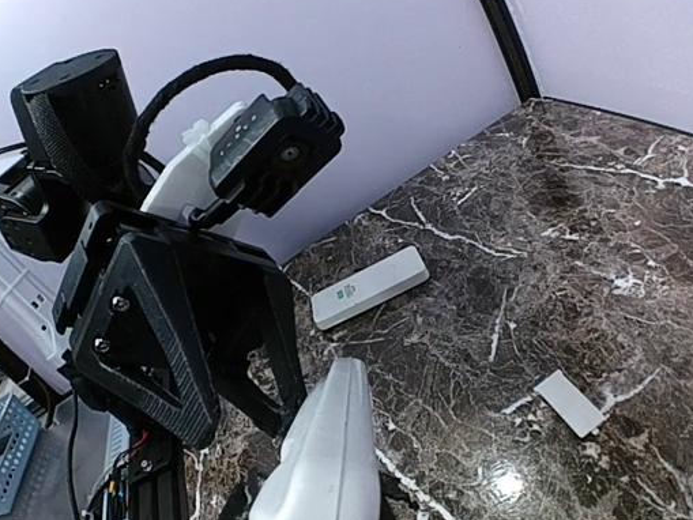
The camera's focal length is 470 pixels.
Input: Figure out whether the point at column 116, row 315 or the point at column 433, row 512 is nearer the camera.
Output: The point at column 116, row 315
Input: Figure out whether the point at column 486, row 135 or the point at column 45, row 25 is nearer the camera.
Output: The point at column 45, row 25
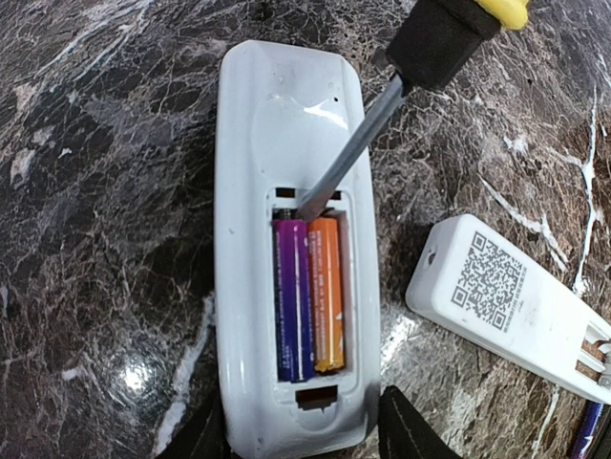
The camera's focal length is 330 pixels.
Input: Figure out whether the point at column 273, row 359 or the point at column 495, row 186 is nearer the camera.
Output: The point at column 273, row 359
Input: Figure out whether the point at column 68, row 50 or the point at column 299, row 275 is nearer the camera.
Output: The point at column 299, row 275
